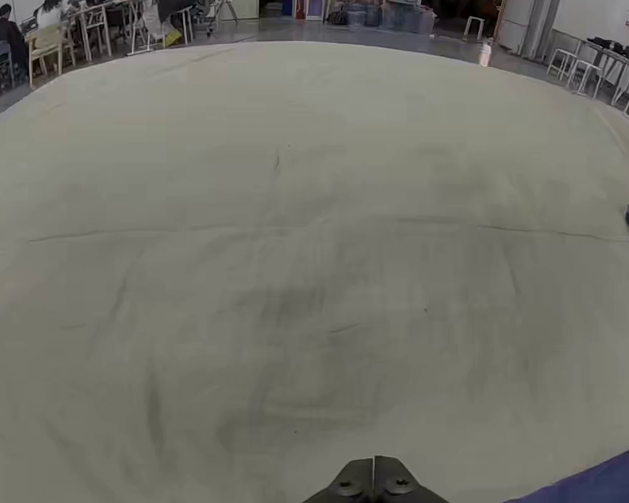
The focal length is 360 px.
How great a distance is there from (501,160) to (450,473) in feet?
1.21

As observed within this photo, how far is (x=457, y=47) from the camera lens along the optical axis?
14.985 ft

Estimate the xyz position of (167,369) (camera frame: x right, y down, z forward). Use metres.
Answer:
(-0.084, 0.063, 0.183)

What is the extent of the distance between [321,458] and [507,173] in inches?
14.22

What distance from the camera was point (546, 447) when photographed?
5.60 inches

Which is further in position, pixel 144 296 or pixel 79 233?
pixel 79 233

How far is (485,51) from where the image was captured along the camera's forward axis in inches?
188.63

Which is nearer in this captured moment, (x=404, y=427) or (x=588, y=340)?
(x=404, y=427)

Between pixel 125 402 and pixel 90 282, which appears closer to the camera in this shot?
pixel 125 402

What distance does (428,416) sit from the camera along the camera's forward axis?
162 mm

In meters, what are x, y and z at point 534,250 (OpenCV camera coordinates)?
(0.185, -0.006, 0.263)

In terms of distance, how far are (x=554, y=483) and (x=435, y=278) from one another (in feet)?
0.50

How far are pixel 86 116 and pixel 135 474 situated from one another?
1.942 feet

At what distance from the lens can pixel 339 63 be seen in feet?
2.31

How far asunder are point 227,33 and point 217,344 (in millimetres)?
5318

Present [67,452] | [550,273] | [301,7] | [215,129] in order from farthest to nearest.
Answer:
1. [301,7]
2. [215,129]
3. [550,273]
4. [67,452]

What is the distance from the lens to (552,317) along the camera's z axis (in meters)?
0.21

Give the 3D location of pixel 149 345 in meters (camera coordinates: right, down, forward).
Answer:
(-0.100, 0.052, 0.194)

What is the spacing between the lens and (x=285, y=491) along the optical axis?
0.14m

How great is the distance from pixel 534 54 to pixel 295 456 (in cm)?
689.0

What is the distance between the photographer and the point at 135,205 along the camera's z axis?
0.30 m

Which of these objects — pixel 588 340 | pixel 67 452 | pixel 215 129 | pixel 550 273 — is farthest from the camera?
pixel 215 129

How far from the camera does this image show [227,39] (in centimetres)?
396.7
